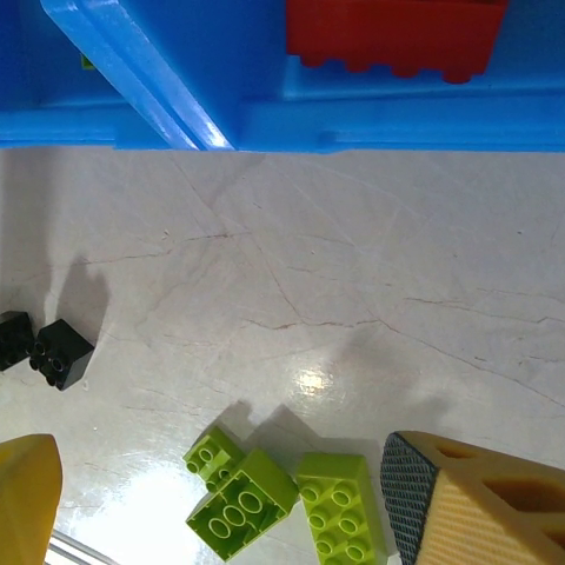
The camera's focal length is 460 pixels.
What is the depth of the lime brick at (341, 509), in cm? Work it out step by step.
Physical size: about 3.5 cm
Opposite edges: (307, 518), (375, 502)
Size in the image = sqrt((375 - 307)^2 + (518 - 502)^2) = 70 px
Distance from the camera = focal length * physical size / size in the image = 460 * 3.5 / 70 = 23.0 cm
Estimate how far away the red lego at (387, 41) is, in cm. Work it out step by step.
Physical size: about 6.5 cm
Opposite edges: (287, 41), (493, 41)
Size in the image = 493 - 287 = 206 px
Distance from the camera = focal length * physical size / size in the image = 460 * 6.5 / 206 = 14.5 cm
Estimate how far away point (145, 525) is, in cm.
33.9
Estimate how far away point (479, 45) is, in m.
0.135
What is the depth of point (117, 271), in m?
0.272
